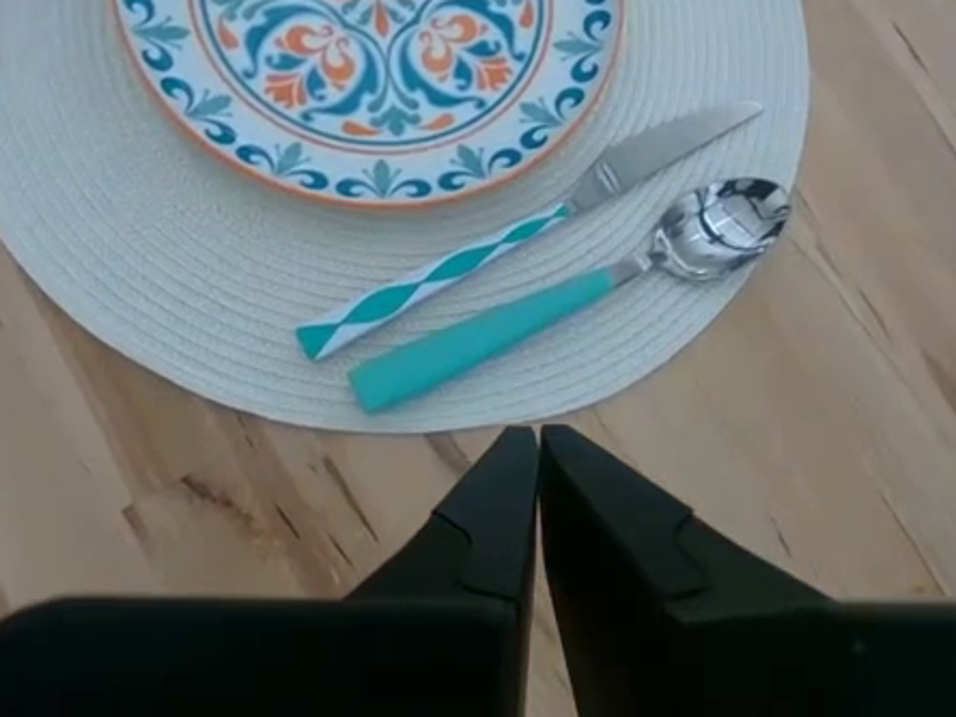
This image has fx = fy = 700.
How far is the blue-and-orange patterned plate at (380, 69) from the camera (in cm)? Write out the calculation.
Physical size ~ 18.1 cm
Edges: (143, 75), (608, 75)
Size in pixels = 608 - 143 = 465 px
Distance = focal length * physical size / size in pixels = 700 * 18.1 / 465 = 27.2 cm
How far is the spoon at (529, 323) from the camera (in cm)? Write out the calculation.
Physical size ~ 19.2 cm
Edges: (364, 406), (787, 194)
Size in pixels = sqrt((787 - 364)**2 + (406 - 194)**2) = 473 px
Distance = focal length * physical size / size in pixels = 700 * 19.2 / 473 = 28.4 cm
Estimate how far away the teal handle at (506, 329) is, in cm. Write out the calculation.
Physical size ~ 11.2 cm
Edges: (355, 394), (617, 283)
Size in pixels = sqrt((617 - 355)**2 + (394 - 283)**2) = 285 px
Distance = focal length * physical size / size in pixels = 700 * 11.2 / 285 = 27.5 cm
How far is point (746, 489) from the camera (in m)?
0.279
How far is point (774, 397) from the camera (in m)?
0.289
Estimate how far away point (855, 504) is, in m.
0.285
